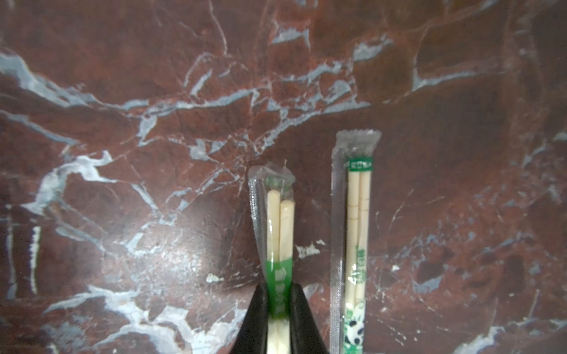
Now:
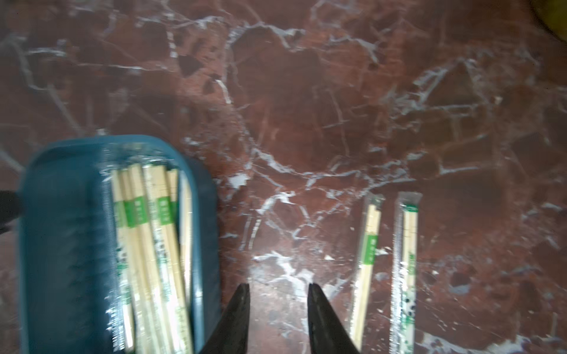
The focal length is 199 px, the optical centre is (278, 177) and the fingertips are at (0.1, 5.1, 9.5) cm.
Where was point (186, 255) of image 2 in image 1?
out of view
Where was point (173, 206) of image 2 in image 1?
out of view
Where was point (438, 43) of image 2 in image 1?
out of view
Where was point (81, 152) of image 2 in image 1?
out of view
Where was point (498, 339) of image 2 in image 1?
[468, 337]
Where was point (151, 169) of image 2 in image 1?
out of view
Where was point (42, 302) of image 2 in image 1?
out of view
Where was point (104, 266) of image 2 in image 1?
out of view
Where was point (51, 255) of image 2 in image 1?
out of view
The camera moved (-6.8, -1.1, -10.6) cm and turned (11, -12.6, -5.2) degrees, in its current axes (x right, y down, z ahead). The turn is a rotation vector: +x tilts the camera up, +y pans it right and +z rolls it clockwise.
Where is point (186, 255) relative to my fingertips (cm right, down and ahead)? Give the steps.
Same point in image 1: out of view, so can't triangulate
Estimated depth ≈ 21.1 cm
Right of the camera ≈ -9.7 cm
Down from the camera ≈ 7.7 cm
Offset = (right, down, depth) − fingertips = (-9.7, 7.7, 21.1) − (0.1, 5.1, 9.5) = (-9.8, 2.6, 11.6) cm
Between the fingers? no
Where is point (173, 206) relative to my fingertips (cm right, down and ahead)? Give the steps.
Same point in image 1: out of view, so can't triangulate
Estimated depth ≈ 21.3 cm
Right of the camera ≈ -11.2 cm
Down from the camera ≈ 2.9 cm
Offset = (right, down, depth) − fingertips = (-11.2, 2.9, 21.3) − (0.1, 5.1, 9.5) = (-11.3, -2.2, 11.8) cm
Between the fingers? no
